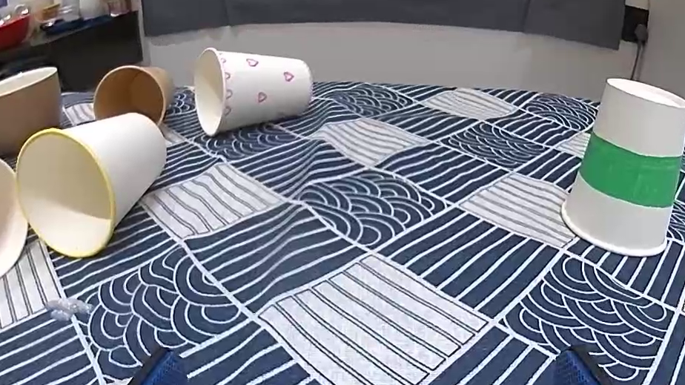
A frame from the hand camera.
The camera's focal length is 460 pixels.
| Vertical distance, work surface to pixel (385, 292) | 0 mm |
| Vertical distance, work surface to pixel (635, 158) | 58 mm |
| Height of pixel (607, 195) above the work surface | 32 mm |
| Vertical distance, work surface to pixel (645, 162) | 57 mm |
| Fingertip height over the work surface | 43 mm |
